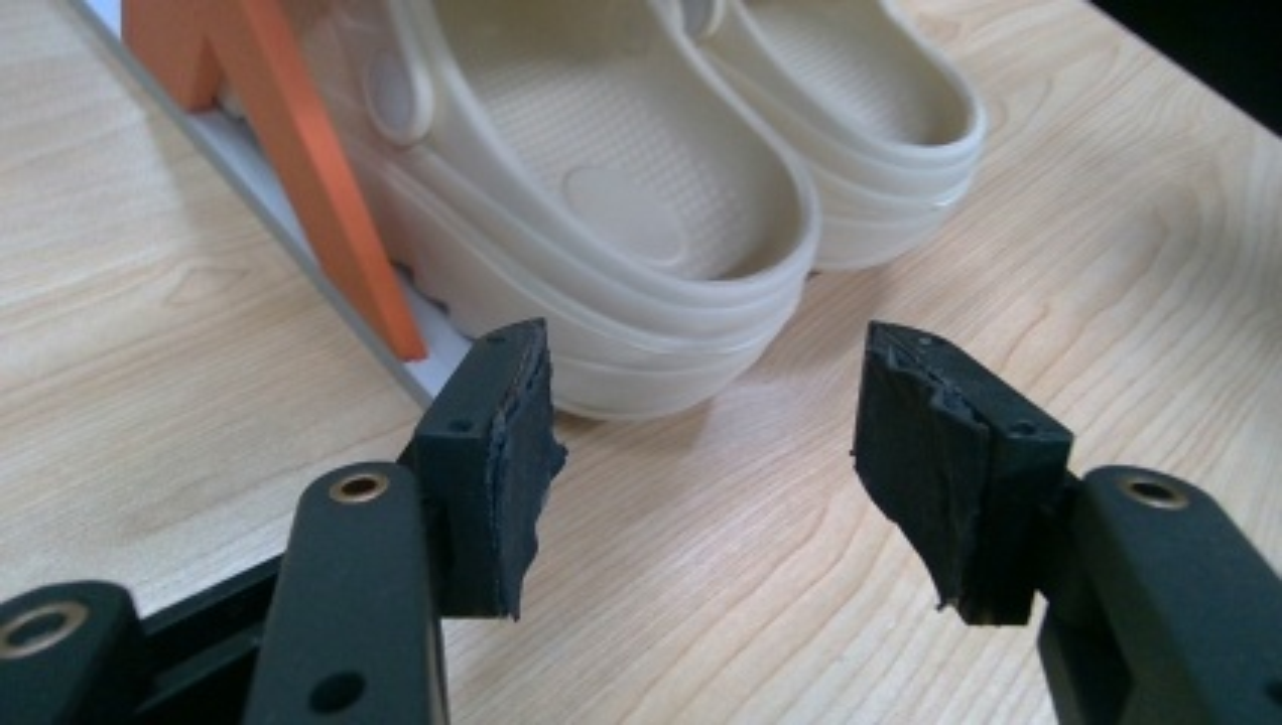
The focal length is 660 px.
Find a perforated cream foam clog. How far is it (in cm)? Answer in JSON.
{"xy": [594, 200], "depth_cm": 17.4}
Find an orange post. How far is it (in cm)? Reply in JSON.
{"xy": [201, 40], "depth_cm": 15.5}
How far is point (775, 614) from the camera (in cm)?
17.3
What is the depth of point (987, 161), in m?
0.324
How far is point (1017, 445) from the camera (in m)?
0.071
